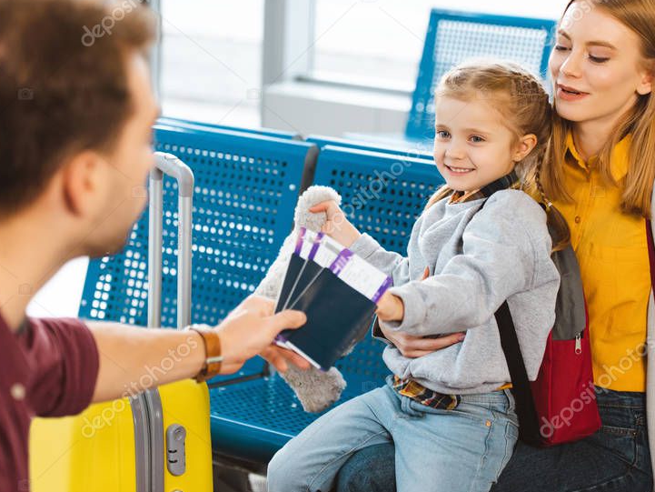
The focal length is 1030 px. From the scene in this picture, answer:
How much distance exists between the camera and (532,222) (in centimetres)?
194

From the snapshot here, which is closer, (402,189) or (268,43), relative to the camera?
(402,189)

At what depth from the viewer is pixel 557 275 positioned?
76.2 inches

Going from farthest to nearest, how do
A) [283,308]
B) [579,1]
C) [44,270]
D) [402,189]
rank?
[402,189] → [579,1] → [283,308] → [44,270]

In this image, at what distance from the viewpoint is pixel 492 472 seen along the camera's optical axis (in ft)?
6.48

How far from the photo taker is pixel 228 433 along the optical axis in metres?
2.46

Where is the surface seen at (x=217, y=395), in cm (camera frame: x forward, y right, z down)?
(266, -28, 38)

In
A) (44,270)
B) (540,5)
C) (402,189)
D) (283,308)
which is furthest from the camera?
(540,5)

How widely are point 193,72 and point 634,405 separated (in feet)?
19.6

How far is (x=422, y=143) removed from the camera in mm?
4103

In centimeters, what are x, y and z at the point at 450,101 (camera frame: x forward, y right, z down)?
(202, 24, -28)

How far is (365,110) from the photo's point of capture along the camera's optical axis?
6.36 m

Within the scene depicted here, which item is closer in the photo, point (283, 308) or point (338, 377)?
point (283, 308)

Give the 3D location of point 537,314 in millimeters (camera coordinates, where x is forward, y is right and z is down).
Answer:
(1946, 395, 128)

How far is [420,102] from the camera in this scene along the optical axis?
425 centimetres

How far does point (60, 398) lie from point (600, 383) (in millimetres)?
1122

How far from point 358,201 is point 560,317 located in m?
0.76

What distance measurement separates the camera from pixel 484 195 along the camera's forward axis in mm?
2021

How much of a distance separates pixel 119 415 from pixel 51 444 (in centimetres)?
14

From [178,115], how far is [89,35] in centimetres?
660

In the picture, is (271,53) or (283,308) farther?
(271,53)

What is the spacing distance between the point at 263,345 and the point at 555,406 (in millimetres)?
619

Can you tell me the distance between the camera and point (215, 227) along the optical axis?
2789 mm
